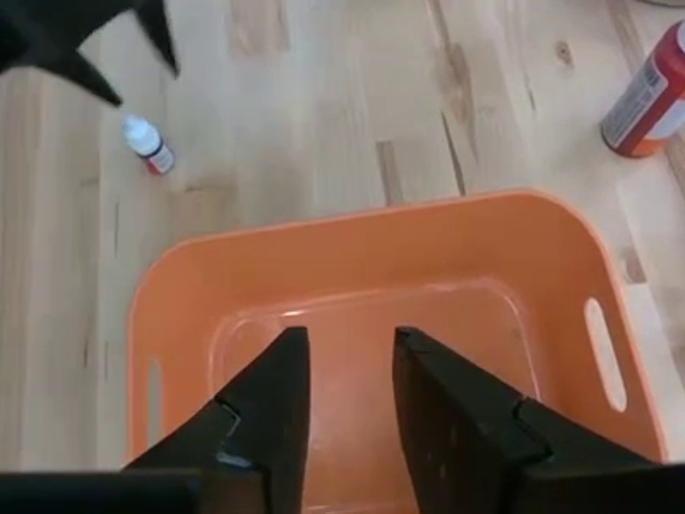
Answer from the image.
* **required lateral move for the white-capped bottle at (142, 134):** left
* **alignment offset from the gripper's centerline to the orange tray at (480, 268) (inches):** right 3.1 / down 2.0
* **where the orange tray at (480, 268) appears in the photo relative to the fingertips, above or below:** above
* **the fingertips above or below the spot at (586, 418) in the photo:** above
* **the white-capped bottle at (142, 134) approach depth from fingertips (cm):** 23.2
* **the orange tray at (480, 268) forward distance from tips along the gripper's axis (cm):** 18.1
